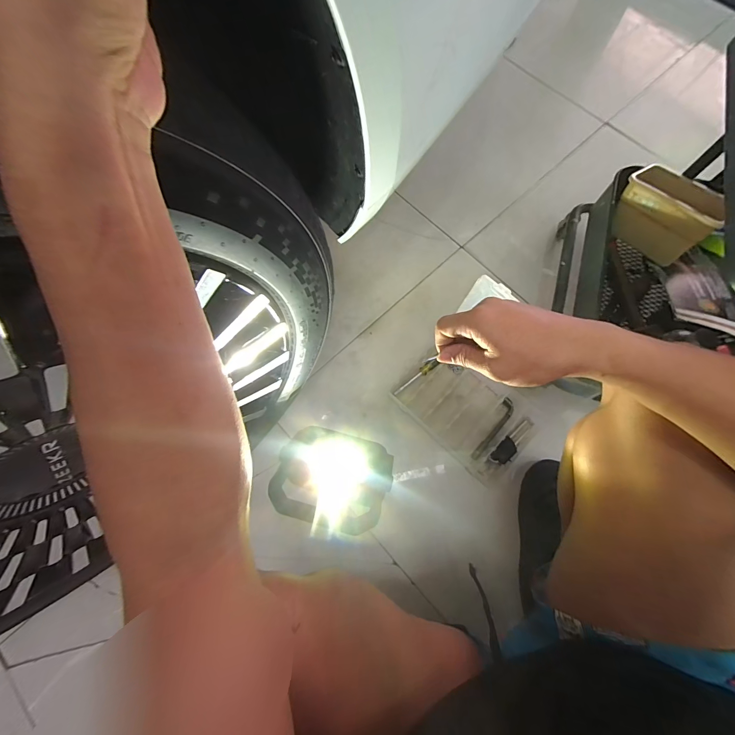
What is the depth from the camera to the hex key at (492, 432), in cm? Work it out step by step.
Edges: (510, 399), (475, 460)
Physical size across the line of sight ≈ 14.7 cm
Size in pixels = √((510 - 475)² + (460 - 399)²) = 70 px
Focal length ≈ 340 px
Distance = focal length · physical size / size in pixels = 340 · 14.7 / 70 = 71.4 cm
